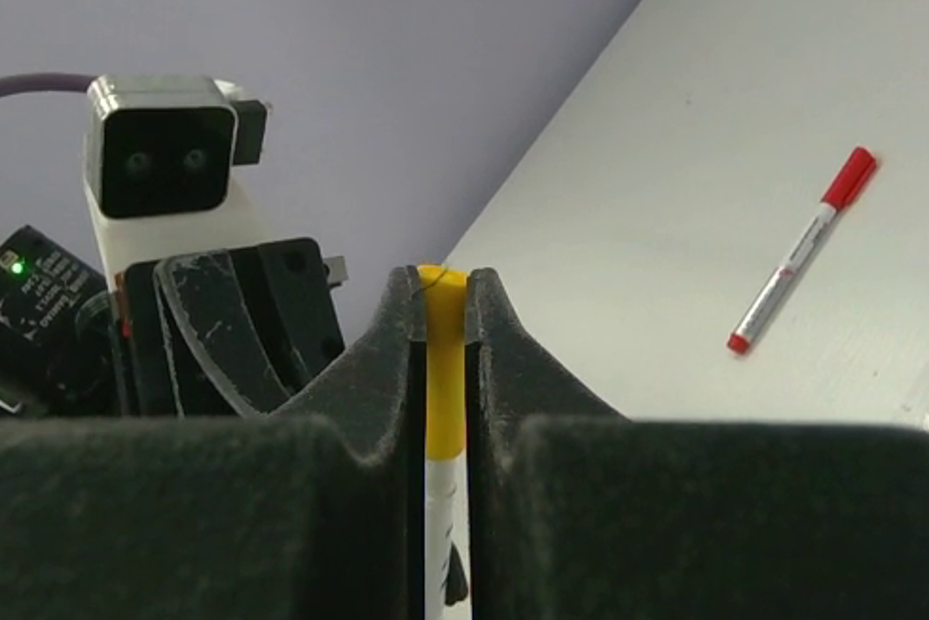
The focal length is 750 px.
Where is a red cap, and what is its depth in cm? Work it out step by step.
Pixel: (852, 177)
Endpoints: (832, 207), (869, 152)
Apparent size = sqrt((869 - 832)^2 + (207 - 152)^2) = 66 px
Physical size: about 3.9 cm
Distance from the camera = focal length * physical size / apparent size = 750 * 3.9 / 66 = 44.3 cm
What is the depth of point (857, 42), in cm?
51.7
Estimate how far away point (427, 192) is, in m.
0.838
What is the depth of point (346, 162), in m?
0.802
